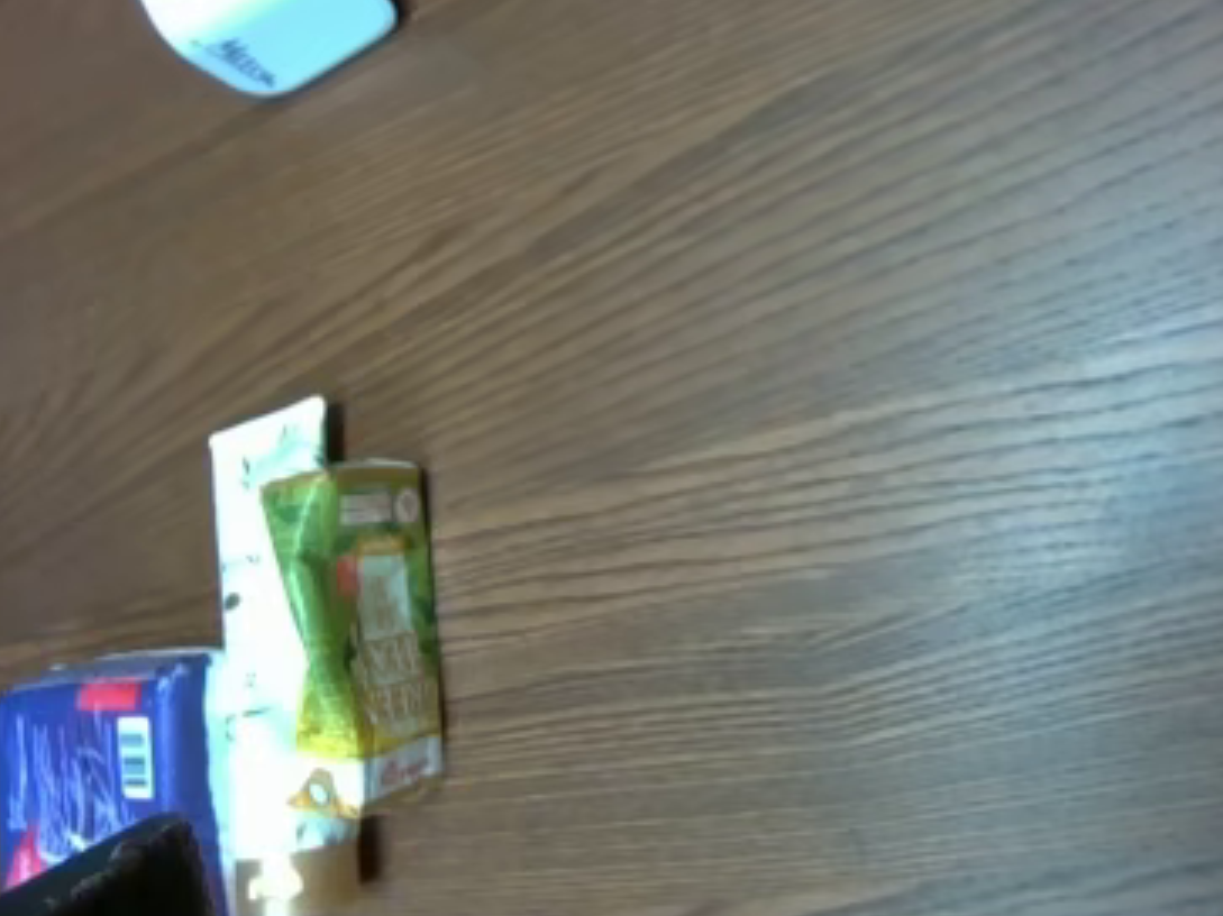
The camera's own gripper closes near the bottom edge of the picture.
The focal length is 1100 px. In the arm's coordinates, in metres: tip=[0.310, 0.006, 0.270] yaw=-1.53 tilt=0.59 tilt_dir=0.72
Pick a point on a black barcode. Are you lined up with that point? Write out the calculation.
Black barcode: pixel (129, 729)
Going straight down, the gripper lands at: (1068, 603)
Offset right in the image ~ -0.367 m
Offset up in the image ~ -0.065 m
Image right, in the arm's axes = (cos(yaw), sin(yaw)) = (cos(-1.53), sin(-1.53)) = (0.041, -0.999)
Image up, in the arm's axes = (-sin(yaw), cos(yaw)) = (0.999, 0.041)
Move = offset right * image right + offset up * image up = -0.367 * (0.041, -0.999) + (-0.065) * (0.999, 0.041) = (-0.080, 0.364) m
New position = tip + move = (0.310, 0.006) + (-0.080, 0.364) = (0.230, 0.370) m
Distance to move = sqrt((-0.080)**2 + 0.364**2) = 0.373 m
Lined up (within 0.02 m)? 0.373 >= 0.02, so no
